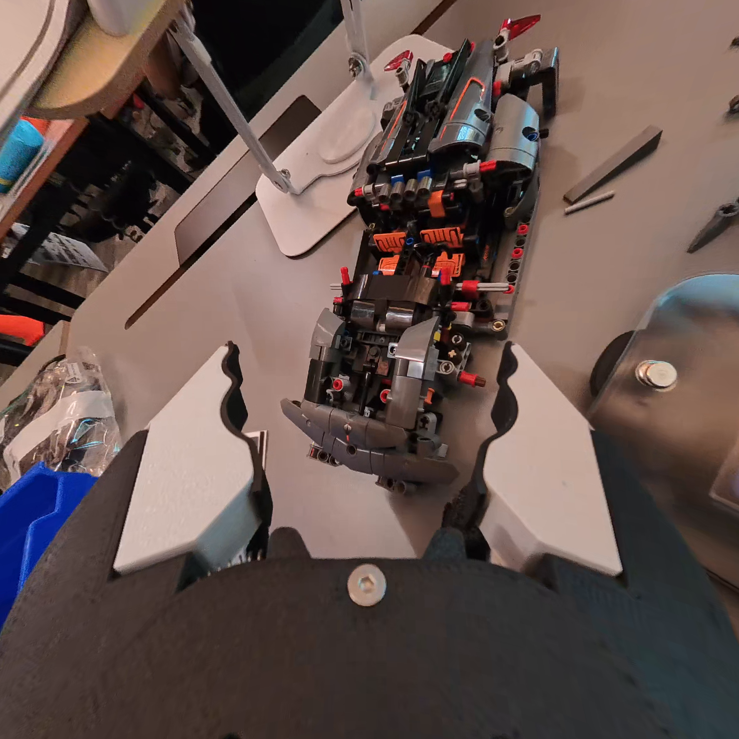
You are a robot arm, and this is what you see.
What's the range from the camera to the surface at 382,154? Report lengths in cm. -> 17.8 cm.
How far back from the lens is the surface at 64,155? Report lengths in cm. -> Roughly 117.3 cm.
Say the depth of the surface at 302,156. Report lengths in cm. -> 33.6 cm, roughly.
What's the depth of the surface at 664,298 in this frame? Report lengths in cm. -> About 13.1 cm.
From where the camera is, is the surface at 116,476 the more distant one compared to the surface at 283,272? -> Nope.
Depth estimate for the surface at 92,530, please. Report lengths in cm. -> Roughly 6.0 cm from the viewpoint.
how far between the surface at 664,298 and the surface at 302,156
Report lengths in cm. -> It's about 34.8 cm.
